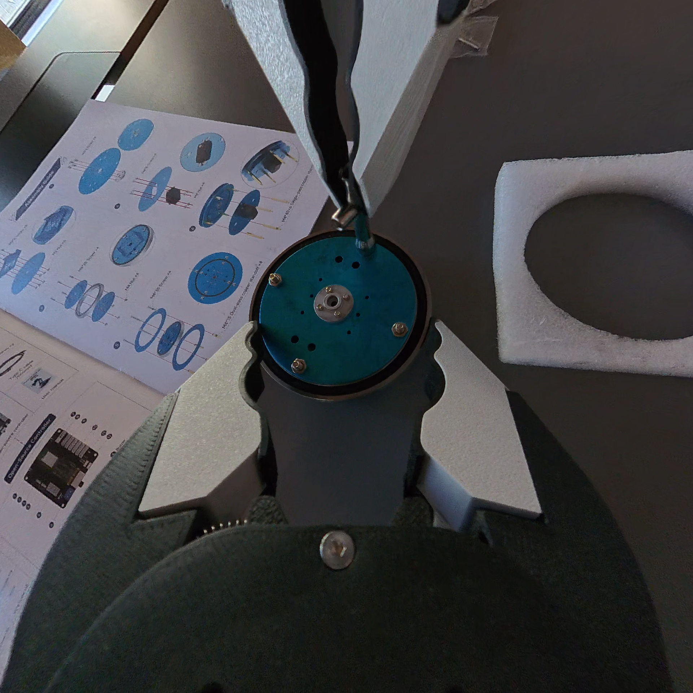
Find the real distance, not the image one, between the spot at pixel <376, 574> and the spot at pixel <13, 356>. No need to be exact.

My estimate is 11 inches.

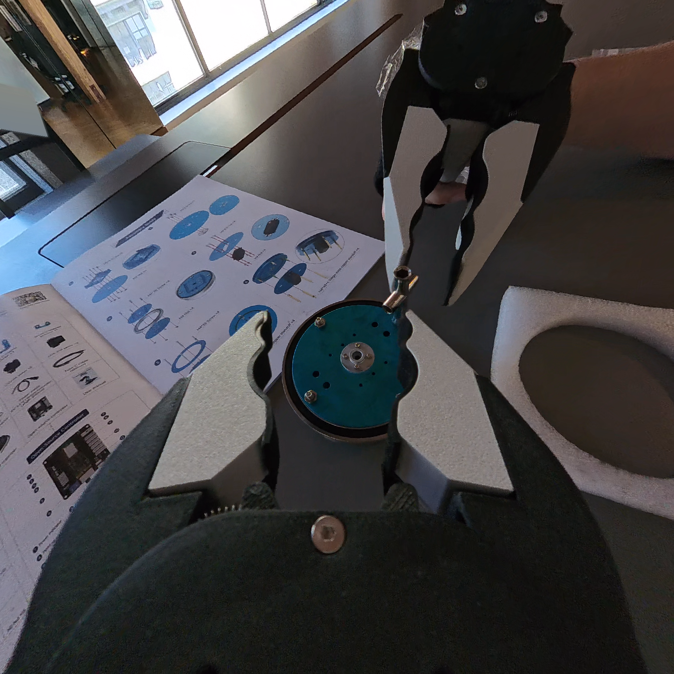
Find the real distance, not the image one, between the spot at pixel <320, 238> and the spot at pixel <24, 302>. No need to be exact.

My estimate is 11 inches.

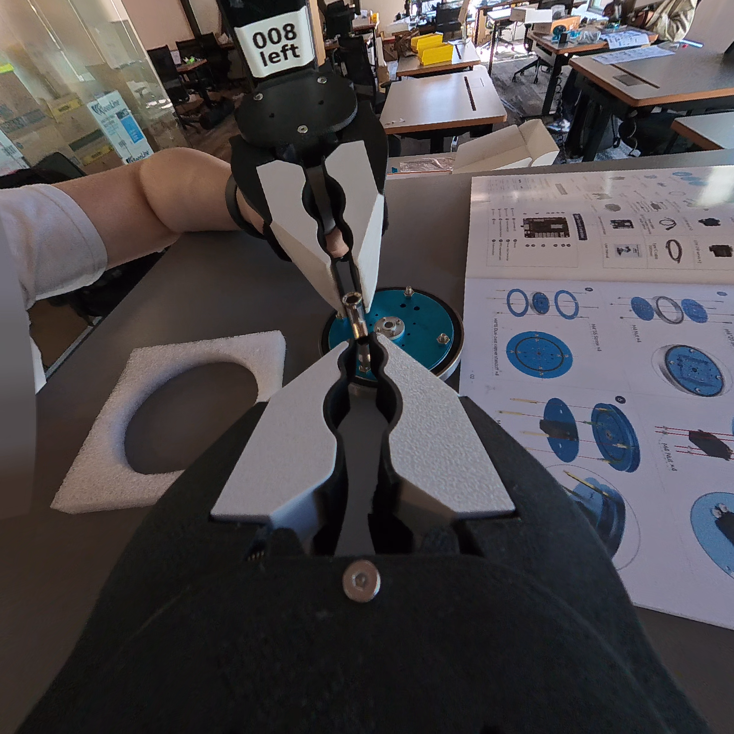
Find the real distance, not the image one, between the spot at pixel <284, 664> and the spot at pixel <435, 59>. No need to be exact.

My estimate is 162 inches.

